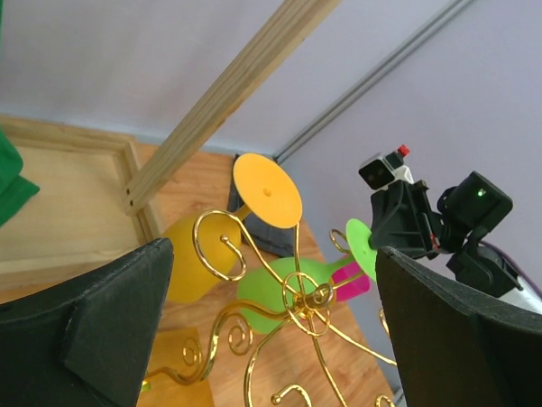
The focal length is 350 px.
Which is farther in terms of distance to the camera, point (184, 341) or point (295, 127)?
point (295, 127)

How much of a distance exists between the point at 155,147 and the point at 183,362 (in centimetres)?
44.0

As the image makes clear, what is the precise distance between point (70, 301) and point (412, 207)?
429mm

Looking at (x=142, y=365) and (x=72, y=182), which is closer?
(x=142, y=365)

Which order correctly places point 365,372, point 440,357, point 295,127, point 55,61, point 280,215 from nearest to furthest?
1. point 440,357
2. point 280,215
3. point 55,61
4. point 365,372
5. point 295,127

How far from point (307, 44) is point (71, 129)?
47.9 cm

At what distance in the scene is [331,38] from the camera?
2.455 ft

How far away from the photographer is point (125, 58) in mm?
576

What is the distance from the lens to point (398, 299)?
0.402ft

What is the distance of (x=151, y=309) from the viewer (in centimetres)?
12.8

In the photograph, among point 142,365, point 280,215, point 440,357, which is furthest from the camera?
point 280,215

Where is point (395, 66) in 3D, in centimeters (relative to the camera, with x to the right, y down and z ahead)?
(31.9, -35.2, 90.0)

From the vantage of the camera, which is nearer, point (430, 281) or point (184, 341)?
point (430, 281)

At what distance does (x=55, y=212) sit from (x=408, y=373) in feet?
1.791

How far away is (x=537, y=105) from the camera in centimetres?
72.1

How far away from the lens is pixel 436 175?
845 mm

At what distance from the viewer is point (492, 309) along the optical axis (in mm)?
82

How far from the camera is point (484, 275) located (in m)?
0.450

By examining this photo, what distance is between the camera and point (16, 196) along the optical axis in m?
0.479

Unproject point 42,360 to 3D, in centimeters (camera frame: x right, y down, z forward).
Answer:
(-4.5, 3.1, 6.9)

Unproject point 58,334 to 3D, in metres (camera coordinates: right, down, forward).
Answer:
(-0.045, 0.027, 0.073)

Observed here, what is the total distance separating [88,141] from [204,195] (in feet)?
0.851

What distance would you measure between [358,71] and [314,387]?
75.0 centimetres
